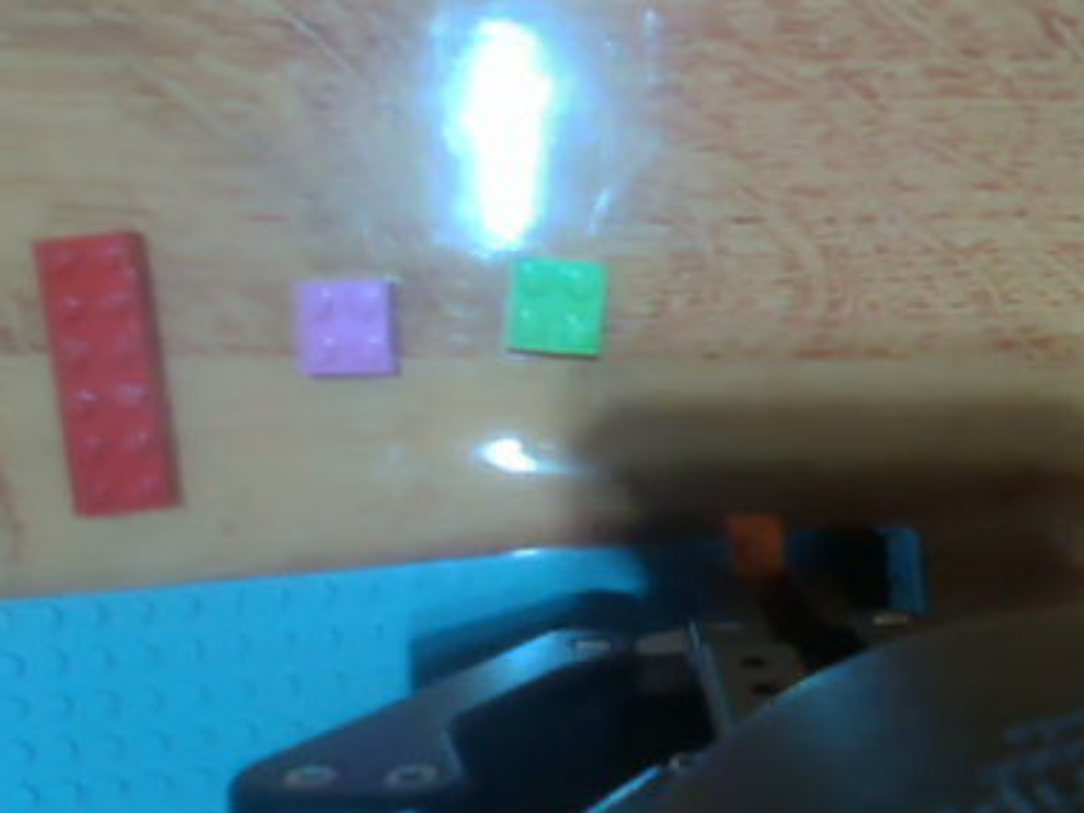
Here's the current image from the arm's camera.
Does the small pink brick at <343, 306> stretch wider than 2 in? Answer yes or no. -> No.
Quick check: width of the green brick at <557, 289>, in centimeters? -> 1.6 cm.
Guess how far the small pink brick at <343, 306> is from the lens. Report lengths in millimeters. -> 223 mm.
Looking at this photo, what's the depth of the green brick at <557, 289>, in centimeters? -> 22.5 cm.
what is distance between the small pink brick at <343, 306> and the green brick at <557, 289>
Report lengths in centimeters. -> 3.7 cm.
